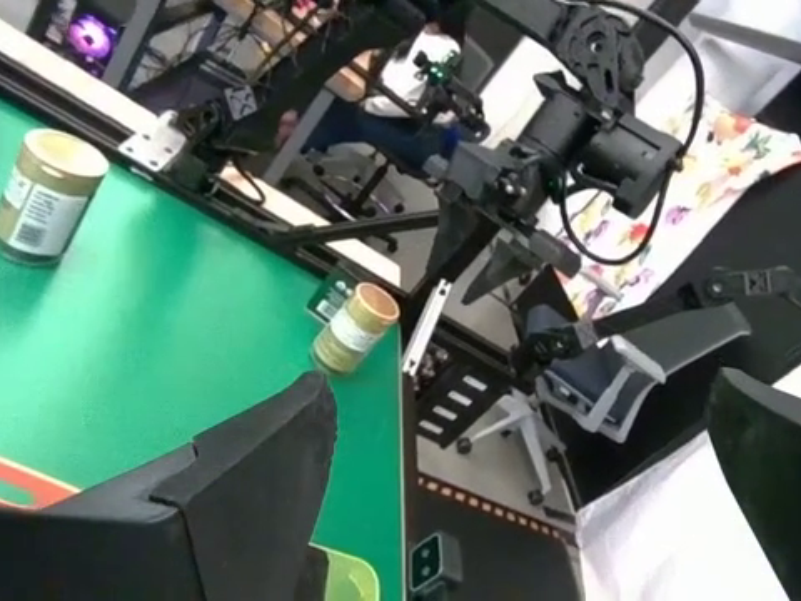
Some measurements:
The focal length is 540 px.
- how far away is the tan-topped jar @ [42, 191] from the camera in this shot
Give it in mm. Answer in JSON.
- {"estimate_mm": 448}
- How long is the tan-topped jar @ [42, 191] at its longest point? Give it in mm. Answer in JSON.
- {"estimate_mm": 118}
